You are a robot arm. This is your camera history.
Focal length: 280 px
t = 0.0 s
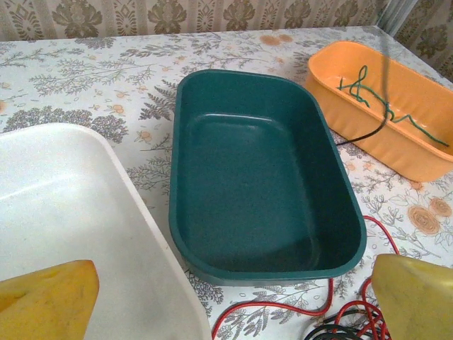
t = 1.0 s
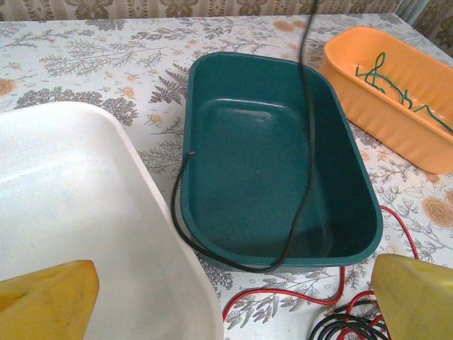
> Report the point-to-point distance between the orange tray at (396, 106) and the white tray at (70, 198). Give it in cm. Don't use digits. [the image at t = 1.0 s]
Thirty-six centimetres.
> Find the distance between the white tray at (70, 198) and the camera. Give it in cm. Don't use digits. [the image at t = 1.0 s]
Twenty-five centimetres.
